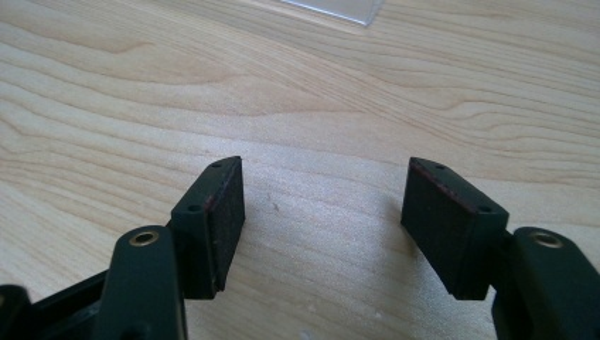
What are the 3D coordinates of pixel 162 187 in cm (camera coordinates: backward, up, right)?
(-11.8, -0.7, -5.3)

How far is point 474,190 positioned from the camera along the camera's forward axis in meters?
0.075

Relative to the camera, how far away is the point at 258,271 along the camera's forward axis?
0.336 ft

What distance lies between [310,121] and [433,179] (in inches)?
2.54

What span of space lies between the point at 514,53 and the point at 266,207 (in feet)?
0.481

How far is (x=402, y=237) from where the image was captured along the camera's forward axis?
0.108m

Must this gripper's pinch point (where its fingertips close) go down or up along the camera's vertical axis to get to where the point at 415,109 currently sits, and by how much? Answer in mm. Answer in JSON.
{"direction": "up", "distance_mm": 33}

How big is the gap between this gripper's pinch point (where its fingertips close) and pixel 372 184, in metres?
0.020

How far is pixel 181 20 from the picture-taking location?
16.5cm

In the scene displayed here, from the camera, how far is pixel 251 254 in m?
0.105

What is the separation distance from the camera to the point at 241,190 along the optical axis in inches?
3.72

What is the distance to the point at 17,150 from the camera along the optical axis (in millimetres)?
126

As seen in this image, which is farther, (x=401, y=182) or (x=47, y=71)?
(x=47, y=71)

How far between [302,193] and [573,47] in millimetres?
161

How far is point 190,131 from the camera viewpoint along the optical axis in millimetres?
130

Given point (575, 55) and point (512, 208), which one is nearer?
point (512, 208)

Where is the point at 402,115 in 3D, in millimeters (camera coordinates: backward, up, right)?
(-135, 24, 45)

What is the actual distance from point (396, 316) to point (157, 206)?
9.1 centimetres

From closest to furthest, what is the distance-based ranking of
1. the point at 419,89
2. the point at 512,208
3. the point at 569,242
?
the point at 569,242
the point at 512,208
the point at 419,89

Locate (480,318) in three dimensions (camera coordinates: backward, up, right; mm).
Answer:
(-95, -46, 56)

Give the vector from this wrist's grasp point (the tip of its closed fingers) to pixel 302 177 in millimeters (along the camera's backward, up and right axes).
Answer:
(-7, 3, -8)

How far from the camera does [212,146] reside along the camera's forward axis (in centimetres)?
12.7

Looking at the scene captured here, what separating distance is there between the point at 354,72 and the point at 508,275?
0.356 ft

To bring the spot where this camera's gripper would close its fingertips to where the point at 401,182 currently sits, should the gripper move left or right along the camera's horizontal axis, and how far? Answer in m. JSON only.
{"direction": "right", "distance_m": 0.030}

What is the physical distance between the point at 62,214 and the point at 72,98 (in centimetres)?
5.8

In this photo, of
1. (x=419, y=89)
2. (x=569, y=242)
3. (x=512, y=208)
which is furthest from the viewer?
(x=419, y=89)
